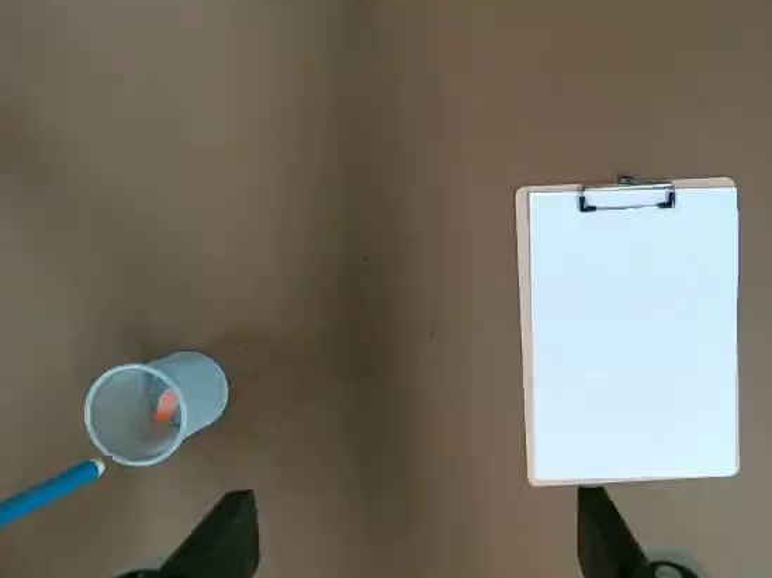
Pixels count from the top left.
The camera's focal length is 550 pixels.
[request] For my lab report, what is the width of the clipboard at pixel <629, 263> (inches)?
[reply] Around 8.8 inches, I'd say.
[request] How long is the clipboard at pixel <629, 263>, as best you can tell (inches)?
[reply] I'd put the clipboard at pixel <629, 263> at 12.4 inches.
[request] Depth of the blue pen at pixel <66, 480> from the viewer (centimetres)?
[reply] Looks like 40.7 centimetres.
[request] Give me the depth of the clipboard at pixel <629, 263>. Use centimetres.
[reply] It's roughly 55.9 centimetres from the lens.
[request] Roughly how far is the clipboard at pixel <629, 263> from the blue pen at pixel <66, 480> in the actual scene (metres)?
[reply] They're about 0.526 metres apart.
